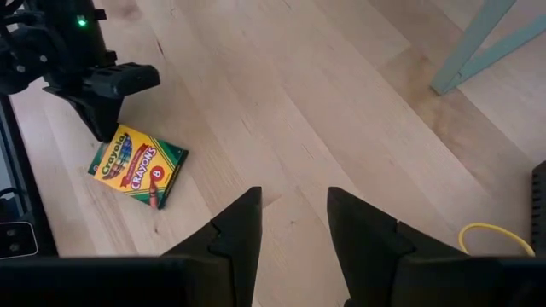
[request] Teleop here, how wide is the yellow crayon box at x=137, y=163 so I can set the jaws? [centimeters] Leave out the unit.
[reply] 7.0
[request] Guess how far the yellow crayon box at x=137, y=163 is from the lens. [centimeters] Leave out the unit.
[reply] 32.0
